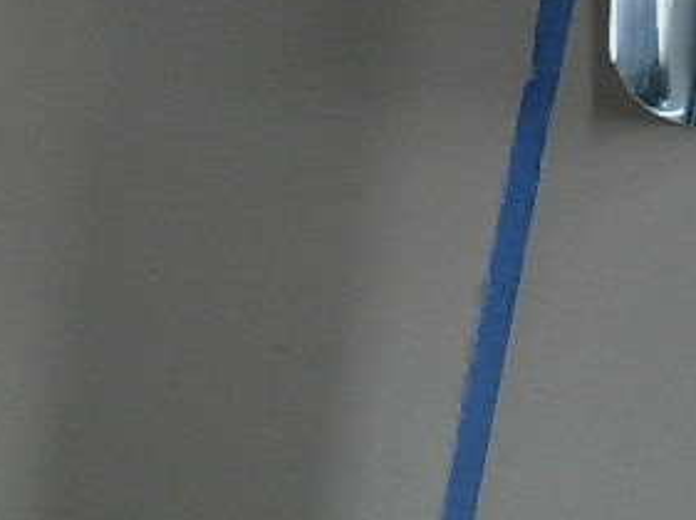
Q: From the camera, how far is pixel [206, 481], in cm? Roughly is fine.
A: 36 cm from the camera.
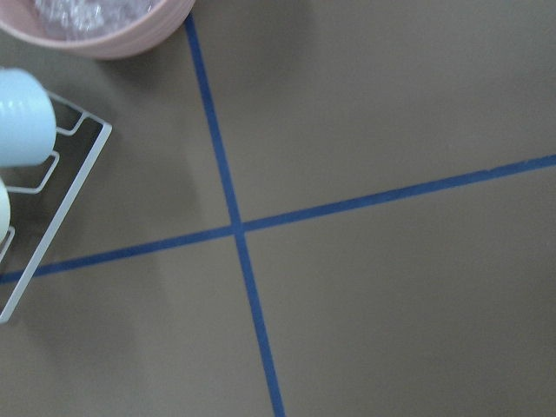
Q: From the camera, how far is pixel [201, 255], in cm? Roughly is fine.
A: 38 cm from the camera.
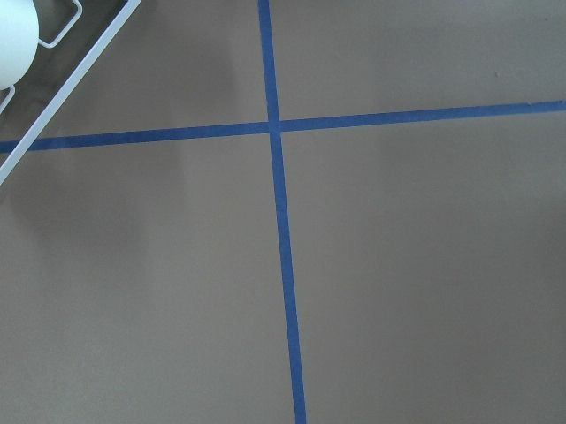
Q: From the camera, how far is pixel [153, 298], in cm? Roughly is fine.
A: 35 cm from the camera.
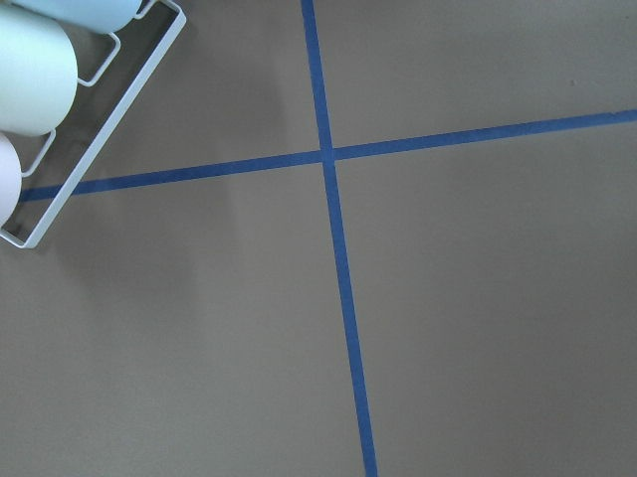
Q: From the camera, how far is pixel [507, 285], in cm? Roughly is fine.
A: 37 cm from the camera.
